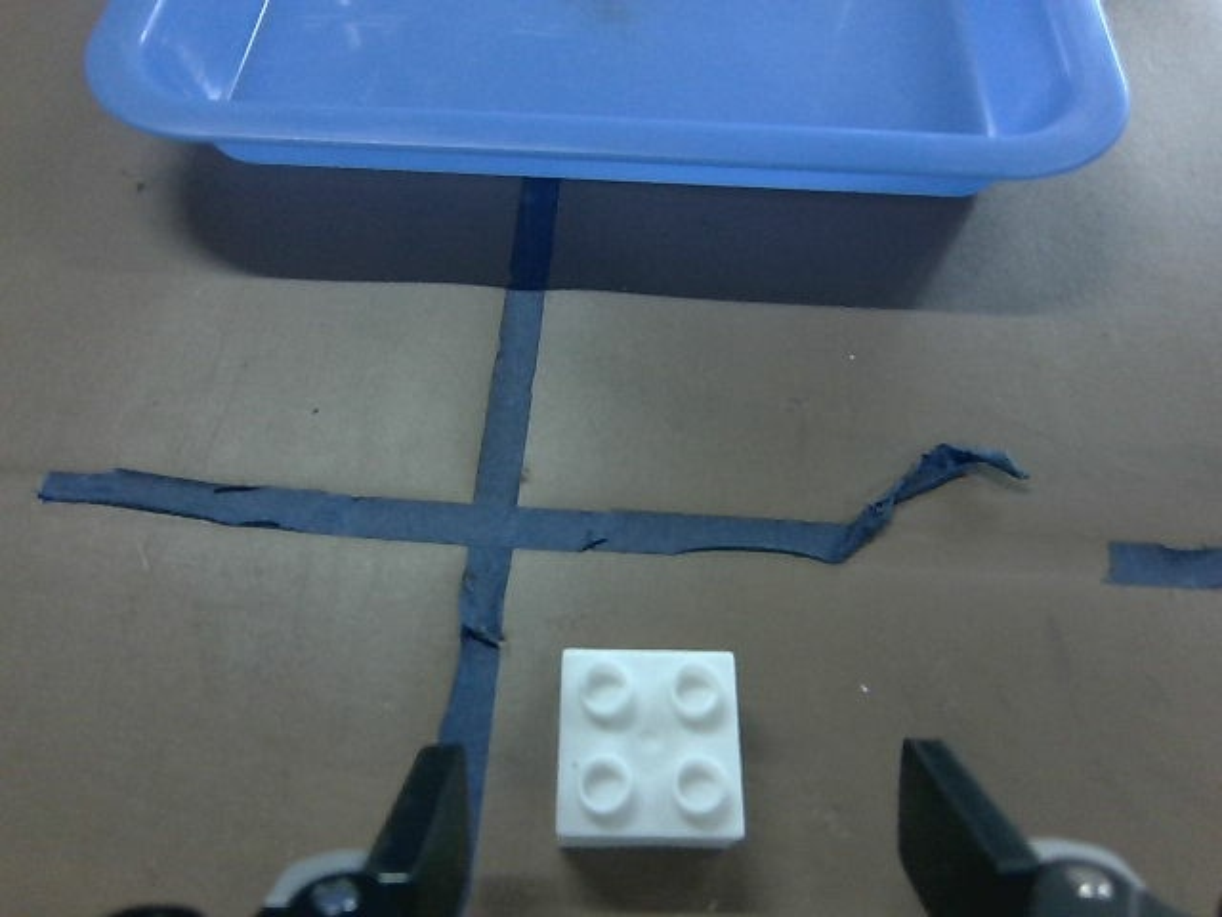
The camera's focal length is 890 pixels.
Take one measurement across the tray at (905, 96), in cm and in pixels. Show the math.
Actual span: about 25.0 cm
Edges: (98, 97), (1127, 97)
Span in the image = 1127 - 98 = 1029 px
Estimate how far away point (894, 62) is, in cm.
27.0
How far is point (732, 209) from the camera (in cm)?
24.1
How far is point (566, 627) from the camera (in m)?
0.185
